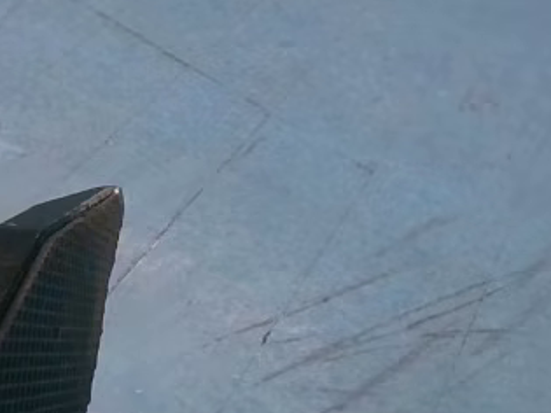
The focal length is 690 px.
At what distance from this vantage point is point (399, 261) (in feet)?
0.569

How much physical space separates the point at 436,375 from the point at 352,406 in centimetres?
2.0

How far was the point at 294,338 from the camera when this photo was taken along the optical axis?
0.158 m

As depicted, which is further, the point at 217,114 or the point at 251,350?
the point at 217,114

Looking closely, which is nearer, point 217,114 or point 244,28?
point 217,114

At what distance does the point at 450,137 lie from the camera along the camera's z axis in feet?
0.672

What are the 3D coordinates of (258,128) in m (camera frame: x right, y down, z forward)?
(-0.005, -0.024, 0.207)

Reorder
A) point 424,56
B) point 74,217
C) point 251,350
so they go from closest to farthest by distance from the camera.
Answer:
point 74,217, point 251,350, point 424,56

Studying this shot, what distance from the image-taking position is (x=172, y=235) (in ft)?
0.585

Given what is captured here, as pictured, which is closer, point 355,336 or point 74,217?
point 74,217

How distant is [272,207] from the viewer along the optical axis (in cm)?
18.5

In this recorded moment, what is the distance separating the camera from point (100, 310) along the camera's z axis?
96 mm

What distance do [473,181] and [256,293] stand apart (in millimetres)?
71

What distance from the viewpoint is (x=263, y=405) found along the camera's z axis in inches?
5.84

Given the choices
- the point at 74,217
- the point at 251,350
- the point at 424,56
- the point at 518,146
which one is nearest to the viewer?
the point at 74,217

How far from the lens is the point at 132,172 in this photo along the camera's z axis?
19.3 cm

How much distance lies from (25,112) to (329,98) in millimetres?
94

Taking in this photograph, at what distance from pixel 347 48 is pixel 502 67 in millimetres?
53

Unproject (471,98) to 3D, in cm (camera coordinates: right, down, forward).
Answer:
(6.3, -3.5, 21.8)

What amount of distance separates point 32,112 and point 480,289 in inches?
5.45

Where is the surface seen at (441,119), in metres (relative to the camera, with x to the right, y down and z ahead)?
(0.051, -0.027, 0.210)

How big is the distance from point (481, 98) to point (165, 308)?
4.78 inches

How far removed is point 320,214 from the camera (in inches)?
7.21
